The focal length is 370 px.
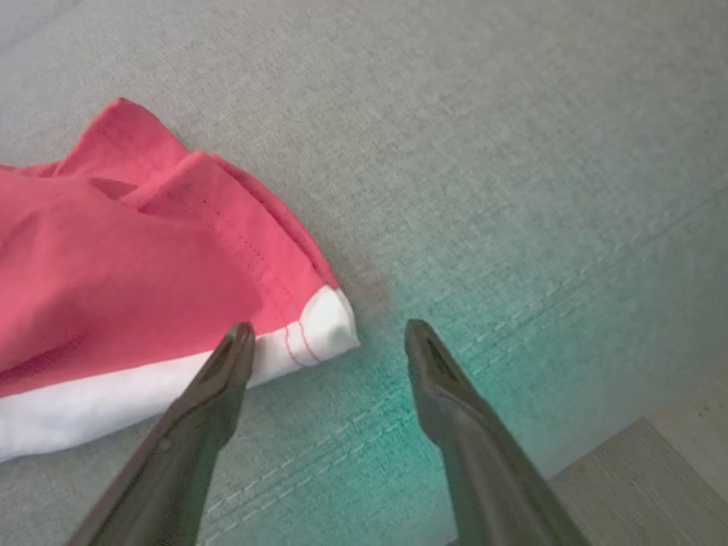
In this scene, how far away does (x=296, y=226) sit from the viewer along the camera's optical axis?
0.11 meters

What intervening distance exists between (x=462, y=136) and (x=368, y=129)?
33 millimetres

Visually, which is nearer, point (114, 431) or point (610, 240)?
point (114, 431)

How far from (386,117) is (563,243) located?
0.07 meters

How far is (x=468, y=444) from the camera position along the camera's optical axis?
71mm

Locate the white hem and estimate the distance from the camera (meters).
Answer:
(27, 424), 0.094 meters

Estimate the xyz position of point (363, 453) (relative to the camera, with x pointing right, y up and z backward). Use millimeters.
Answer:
(0, -52, -105)

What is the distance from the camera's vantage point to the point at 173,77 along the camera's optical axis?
0.561 feet

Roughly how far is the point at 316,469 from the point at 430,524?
0.04m

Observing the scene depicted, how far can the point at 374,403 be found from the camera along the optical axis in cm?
10.6

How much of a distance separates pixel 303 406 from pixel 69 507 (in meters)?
0.08

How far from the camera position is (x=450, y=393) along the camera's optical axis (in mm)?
81

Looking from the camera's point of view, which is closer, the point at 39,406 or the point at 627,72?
the point at 39,406

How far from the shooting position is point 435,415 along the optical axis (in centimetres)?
8.2

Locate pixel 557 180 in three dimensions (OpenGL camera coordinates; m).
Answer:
(0.059, 0.028, -0.124)

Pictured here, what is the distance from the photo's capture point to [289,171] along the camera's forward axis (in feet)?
0.44

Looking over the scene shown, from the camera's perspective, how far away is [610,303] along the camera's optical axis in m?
0.12

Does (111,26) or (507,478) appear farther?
(111,26)
